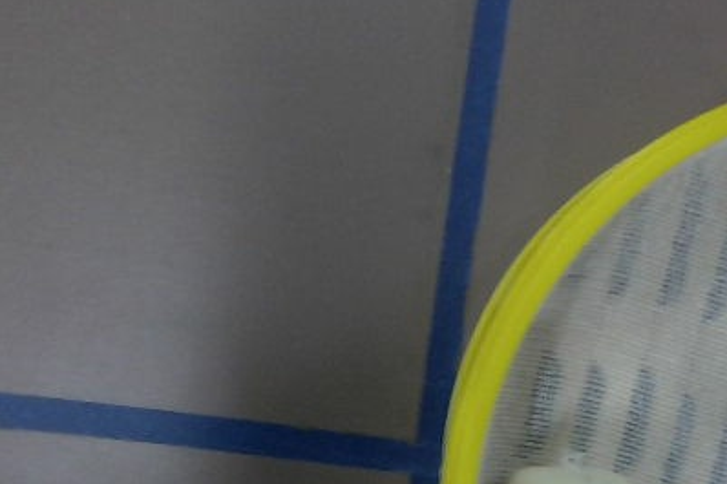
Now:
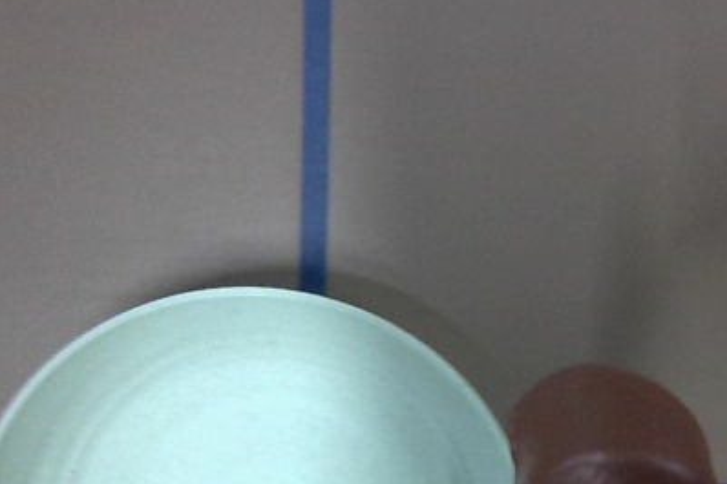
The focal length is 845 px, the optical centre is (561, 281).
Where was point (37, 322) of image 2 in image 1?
out of view
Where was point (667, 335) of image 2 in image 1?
[92, 201]
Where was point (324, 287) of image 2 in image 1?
out of view
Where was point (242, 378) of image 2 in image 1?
out of view
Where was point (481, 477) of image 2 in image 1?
out of view
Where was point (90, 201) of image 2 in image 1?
out of view
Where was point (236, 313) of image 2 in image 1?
out of view
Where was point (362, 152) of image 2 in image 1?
out of view
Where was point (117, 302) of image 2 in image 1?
out of view
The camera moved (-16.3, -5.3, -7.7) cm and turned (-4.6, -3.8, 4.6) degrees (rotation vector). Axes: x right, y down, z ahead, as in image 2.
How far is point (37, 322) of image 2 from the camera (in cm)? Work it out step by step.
Same point in image 1: out of view, so can't triangulate
Estimated depth ≈ 31.5 cm
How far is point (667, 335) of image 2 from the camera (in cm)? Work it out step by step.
Same point in image 1: (92, 201)
Lens distortion: small
Corrected for the turn = (92, 201) rotated by (4.6, 3.8, -4.6) degrees = (152, 171)
Parallax in x = 152 − 667 = -515 px
Pixels from centre = 152 − 561 = -409 px
Depth = (focal length × move right − pixels from centre × move ahead) ÷ parallax = (845 × (-16.3) − (-409) × (-7.7)) ÷ (-515) = (-13773.5 − 3149.3) ÷ (-515) = -16922.8 ÷ (-515) = 32.9 cm
